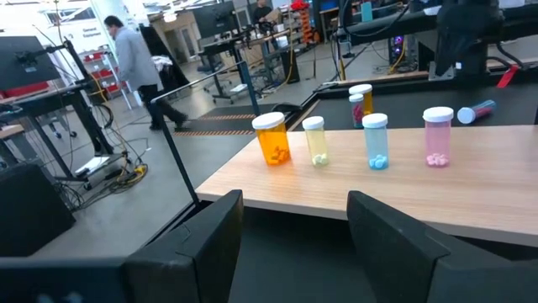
- What is the longest measurement of the slim pink medicine bottle at pixel 438,116?
- It measures roughly 0.065 m.
- please estimate depth for the pale yellow bottle at pixel 313,123
- It's 0.346 m away.
- What distance separates the slim pink medicine bottle at pixel 438,116 from the camera?
- Estimated at 0.268 m.
